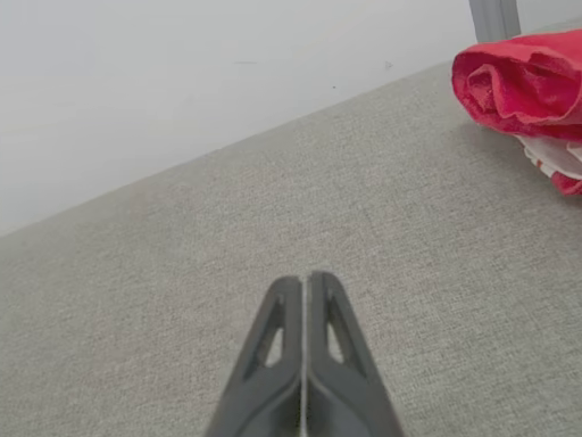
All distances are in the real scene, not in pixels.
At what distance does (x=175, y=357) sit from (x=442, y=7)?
0.498m

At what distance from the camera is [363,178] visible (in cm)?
33.0

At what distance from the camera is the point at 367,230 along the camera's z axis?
29.0cm

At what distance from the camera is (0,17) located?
55.8 centimetres

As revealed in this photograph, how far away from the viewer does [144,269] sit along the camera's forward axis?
337 millimetres

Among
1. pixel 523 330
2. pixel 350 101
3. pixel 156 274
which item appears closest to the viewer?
pixel 523 330

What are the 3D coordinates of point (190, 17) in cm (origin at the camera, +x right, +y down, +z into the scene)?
(-10.6, -21.1, 58.0)

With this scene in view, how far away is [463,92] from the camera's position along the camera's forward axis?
296 millimetres

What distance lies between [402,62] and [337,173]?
33.6 cm

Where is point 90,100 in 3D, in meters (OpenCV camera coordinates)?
(-0.221, -0.130, 0.611)

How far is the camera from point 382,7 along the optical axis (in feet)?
1.953

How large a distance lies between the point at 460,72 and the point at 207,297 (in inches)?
7.03

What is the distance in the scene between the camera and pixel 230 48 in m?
0.600

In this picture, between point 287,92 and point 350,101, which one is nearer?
point 350,101

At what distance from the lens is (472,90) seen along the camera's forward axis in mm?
289

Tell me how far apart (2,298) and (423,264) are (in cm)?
28.7

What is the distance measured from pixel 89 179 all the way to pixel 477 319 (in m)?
0.537

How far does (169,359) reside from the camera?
26.9cm

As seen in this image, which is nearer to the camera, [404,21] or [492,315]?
[492,315]

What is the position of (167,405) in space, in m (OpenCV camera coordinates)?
(-0.054, 0.082, 0.249)

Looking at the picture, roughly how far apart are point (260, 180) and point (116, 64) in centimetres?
31.3

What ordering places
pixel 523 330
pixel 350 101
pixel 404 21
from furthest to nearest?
pixel 404 21 → pixel 350 101 → pixel 523 330

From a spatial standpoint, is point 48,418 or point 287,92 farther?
point 287,92
